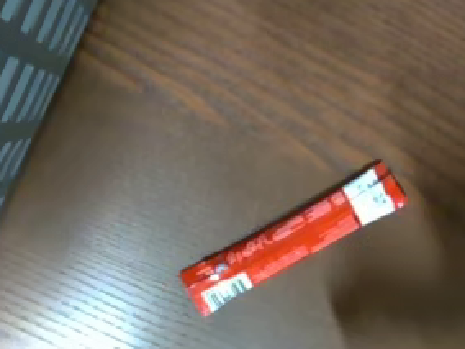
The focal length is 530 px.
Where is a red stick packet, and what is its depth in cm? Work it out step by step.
Position in the image: (367, 197)
Edge pixels: (190, 296), (395, 180)
Size in the image = √((395 - 190)² + (296 - 180)²) = 236 px
Real size ≈ 15.8 cm
Distance from the camera = focal length · real size / size in the image = 530 · 15.8 / 236 = 35.5 cm
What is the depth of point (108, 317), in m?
0.36
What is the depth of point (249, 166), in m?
0.35
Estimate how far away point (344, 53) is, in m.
0.35
